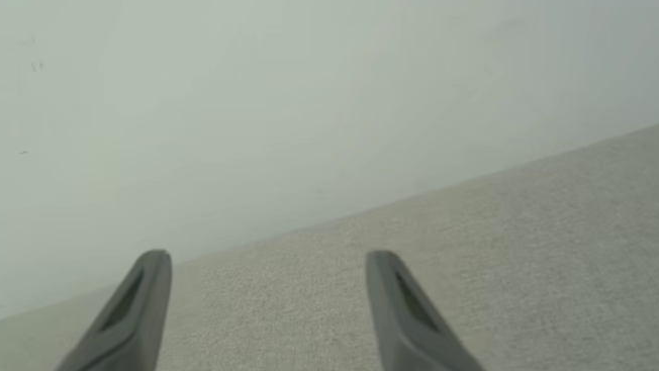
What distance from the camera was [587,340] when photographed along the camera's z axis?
0.26 meters

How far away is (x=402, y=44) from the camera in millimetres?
590

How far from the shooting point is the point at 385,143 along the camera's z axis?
644 mm

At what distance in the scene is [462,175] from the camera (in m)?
0.66

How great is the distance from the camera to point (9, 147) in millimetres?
666

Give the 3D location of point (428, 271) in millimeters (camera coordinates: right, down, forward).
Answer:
(68, 60, 349)

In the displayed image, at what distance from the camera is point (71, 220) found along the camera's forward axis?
2.356 feet

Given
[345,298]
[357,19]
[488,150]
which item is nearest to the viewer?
[345,298]

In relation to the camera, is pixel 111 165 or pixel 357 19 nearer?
pixel 357 19

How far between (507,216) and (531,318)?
0.11 meters

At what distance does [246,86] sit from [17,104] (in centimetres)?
32.3

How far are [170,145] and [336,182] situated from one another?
0.753ft

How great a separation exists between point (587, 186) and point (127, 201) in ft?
1.89

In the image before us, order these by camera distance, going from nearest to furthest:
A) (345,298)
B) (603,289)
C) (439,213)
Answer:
1. (603,289)
2. (345,298)
3. (439,213)

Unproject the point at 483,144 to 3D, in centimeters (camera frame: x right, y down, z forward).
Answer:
(18.7, -5.0, 64.1)

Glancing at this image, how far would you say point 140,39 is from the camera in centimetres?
59.5

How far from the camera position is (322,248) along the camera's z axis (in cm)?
43.6

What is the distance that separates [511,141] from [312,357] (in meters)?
0.43

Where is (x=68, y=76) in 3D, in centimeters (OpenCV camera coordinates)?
(-33.9, -14.4, 61.7)

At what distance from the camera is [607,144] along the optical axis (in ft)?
1.46

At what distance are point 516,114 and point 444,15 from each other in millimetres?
147

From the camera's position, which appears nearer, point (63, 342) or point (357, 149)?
point (63, 342)

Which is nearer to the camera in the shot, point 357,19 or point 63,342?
point 63,342
